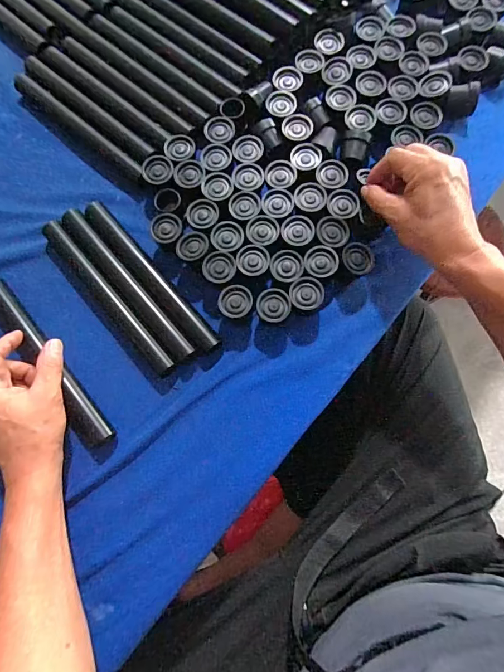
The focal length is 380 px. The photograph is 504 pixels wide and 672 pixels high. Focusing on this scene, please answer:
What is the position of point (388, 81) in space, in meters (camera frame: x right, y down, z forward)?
(0.159, -0.295, 0.441)

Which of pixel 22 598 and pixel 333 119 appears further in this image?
pixel 333 119

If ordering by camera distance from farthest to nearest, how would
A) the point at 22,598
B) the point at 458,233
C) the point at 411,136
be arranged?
the point at 411,136 → the point at 458,233 → the point at 22,598

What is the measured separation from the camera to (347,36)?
46.4cm

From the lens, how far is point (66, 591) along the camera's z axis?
305mm

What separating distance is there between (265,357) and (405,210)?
19.7cm

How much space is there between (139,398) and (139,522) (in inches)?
4.73

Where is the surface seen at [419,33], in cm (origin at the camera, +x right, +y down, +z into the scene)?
(20.1, -36.3, 45.6)

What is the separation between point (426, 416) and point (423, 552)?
14.9 centimetres

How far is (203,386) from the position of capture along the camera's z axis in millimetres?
400

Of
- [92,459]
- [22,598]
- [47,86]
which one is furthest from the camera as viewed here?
[47,86]

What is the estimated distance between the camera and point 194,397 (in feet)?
1.30

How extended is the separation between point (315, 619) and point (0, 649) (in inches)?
11.22

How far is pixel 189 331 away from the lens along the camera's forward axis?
401 mm

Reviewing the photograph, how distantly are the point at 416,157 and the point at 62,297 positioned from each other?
38.8 centimetres

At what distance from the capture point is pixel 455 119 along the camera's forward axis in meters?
0.45

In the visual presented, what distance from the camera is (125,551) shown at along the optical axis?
0.36 meters

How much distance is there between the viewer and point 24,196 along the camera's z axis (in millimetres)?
464

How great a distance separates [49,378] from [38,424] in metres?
0.04

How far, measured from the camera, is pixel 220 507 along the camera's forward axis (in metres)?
0.38

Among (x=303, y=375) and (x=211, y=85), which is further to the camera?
(x=211, y=85)

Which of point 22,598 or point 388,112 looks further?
point 388,112

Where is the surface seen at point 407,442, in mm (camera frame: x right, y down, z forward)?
(189, 129, 461)
